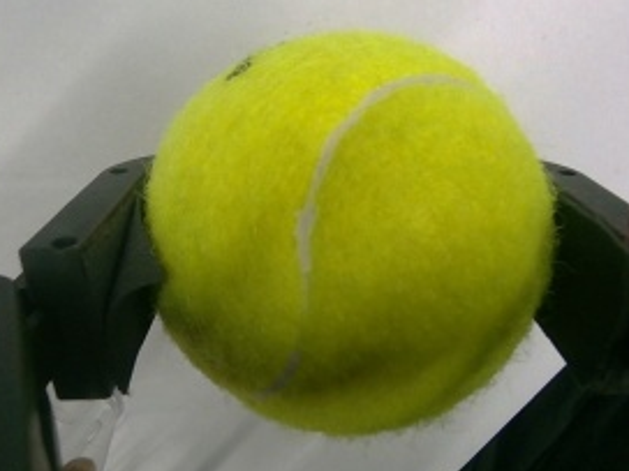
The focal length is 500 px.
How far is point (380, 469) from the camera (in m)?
0.19
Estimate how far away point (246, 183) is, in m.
0.07
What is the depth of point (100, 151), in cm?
14.3
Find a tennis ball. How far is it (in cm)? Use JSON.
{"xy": [350, 199], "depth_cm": 7.0}
